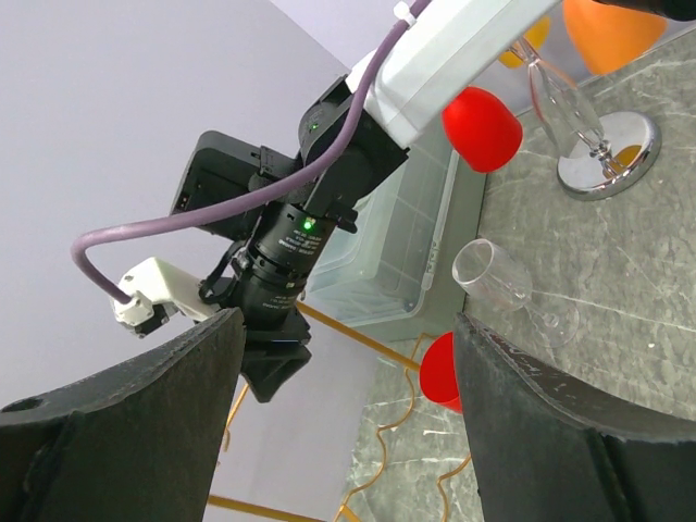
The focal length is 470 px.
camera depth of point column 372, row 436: 31in
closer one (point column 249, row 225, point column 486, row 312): Point column 249, row 225
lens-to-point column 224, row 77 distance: 32in
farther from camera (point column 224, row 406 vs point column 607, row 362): Point column 607, row 362
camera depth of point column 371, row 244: 27in
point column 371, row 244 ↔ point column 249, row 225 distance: 14in
